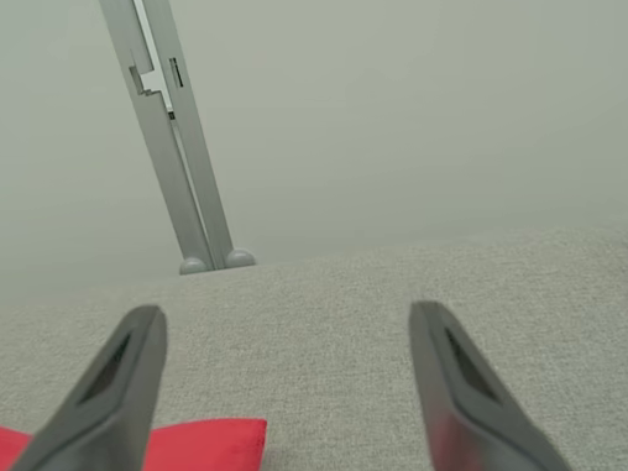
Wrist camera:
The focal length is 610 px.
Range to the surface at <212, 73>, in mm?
Its depth is about 740 mm.
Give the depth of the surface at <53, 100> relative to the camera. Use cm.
About 75.8 cm.
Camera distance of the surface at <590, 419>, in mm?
Looks like 271 mm.
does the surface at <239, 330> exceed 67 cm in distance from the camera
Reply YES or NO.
NO.
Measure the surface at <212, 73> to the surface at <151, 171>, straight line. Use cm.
About 15.1 cm apart.
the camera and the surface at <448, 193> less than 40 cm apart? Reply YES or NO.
NO.
